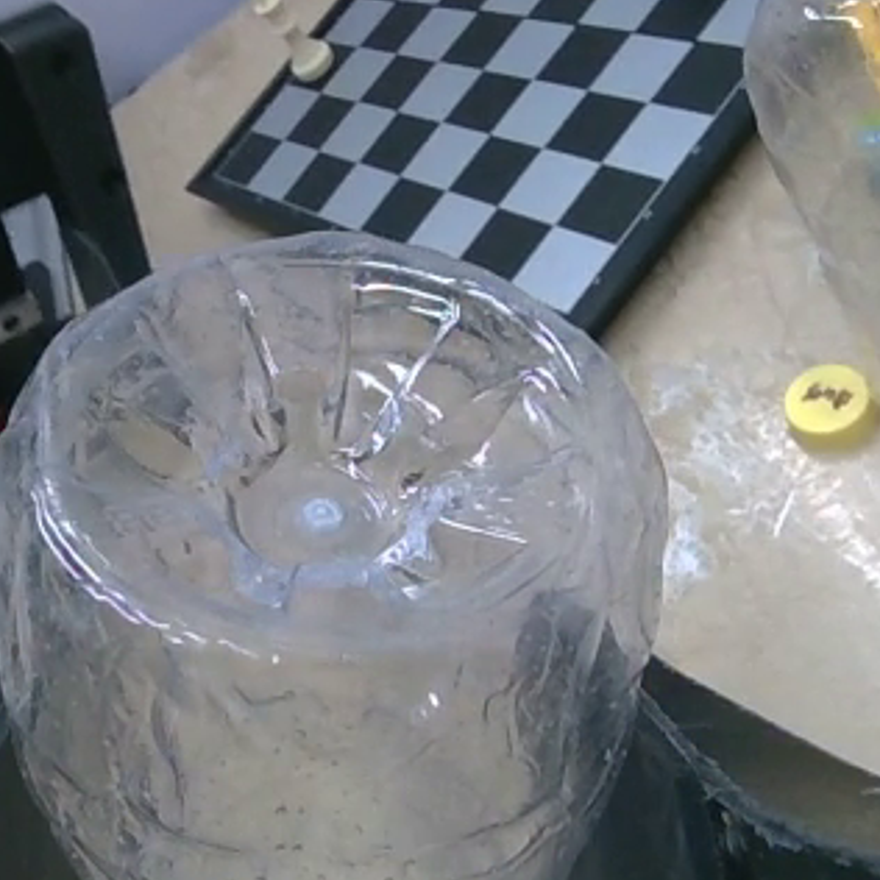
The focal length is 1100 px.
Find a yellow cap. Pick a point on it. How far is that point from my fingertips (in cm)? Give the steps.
Where the fingertips would meet: pixel (329, 602), depth ≈ 14.9 cm
Yellow cap: pixel (834, 413), depth ≈ 37.6 cm
Forward = object depth - fingertip depth = 37.6 - 14.9 = 22.7 cm
Right of the fingertips ≈ 17.2 cm
Down from the fingertips ≈ -3.8 cm
Straight-line distance = sqrt(forward^2 + right^2 + down^2) = sqrt(22.7^2 + 17.2^2 + (-3.8)^2) = 28.7 cm
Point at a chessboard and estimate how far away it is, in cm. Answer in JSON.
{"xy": [530, 107], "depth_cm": 52.5}
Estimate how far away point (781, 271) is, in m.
0.43
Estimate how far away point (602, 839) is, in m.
0.10
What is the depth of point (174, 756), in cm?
9.2
